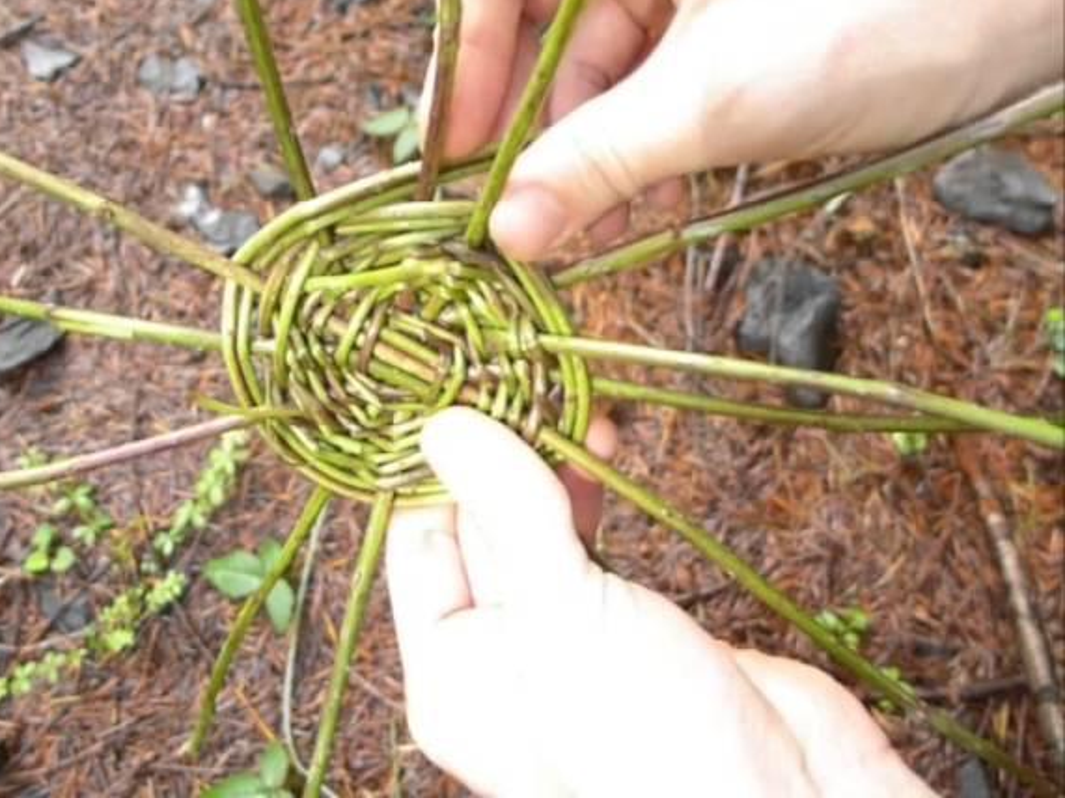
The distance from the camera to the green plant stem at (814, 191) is 45.5 centimetres.
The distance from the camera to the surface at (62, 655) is 59.3 centimetres.
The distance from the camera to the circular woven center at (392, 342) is 47.5 centimetres.
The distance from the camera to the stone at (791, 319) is 64.7 centimetres.
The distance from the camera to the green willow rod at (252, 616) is 50.1 centimetres.
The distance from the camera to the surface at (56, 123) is 68.8 centimetres.
